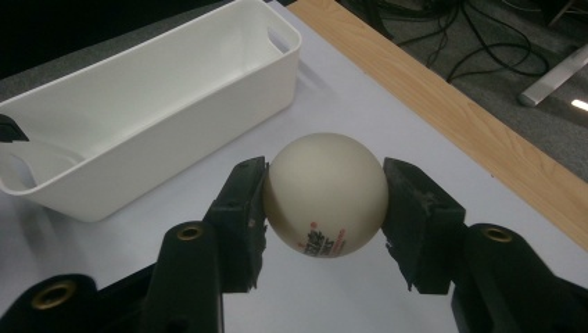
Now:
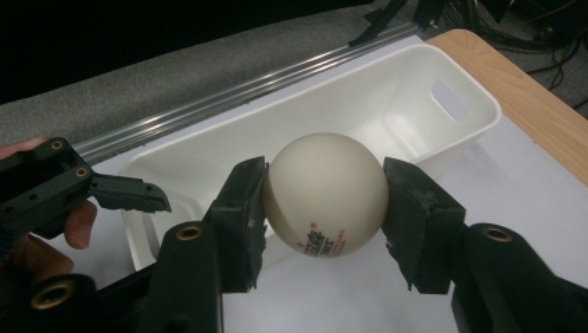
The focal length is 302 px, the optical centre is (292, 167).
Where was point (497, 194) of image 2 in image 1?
[335, 114]
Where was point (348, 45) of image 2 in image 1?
hidden
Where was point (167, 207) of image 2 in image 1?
[22, 133]
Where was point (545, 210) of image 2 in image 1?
[370, 120]
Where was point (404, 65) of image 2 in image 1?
[240, 18]
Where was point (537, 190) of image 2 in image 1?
[365, 107]
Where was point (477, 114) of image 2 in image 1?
[293, 46]
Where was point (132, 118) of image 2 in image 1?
hidden
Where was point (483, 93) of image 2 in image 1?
[291, 29]
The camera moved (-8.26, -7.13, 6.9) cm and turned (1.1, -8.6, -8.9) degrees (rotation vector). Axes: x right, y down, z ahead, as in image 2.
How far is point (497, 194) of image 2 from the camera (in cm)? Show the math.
Match in image 1: (335, 114)
Lens distortion: small
Without the rotation = (335, 114) rotated by (-1.1, 8.6, 8.9) degrees = (390, 129)
Parallax in x = 390 - 497 = -107 px
Pixels from centre = 390 - 292 = 98 px
Depth = (focal length * move right - pixels from centre * move ahead) / parallax = (302 * (-8.26) - 98 * 6.9) / (-107) = (-2494.52 - 676.2) / (-107) = -3170.72 / (-107) = 29.6 cm
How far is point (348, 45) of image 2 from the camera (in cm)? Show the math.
Match in image 1: hidden, so can't triangulate
Depth ~ 130.1 cm
